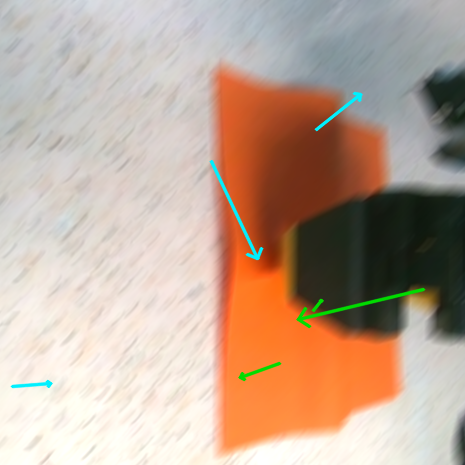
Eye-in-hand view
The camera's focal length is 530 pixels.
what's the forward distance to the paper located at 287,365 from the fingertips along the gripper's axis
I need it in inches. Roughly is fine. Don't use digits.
Six inches

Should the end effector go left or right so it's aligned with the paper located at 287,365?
Right

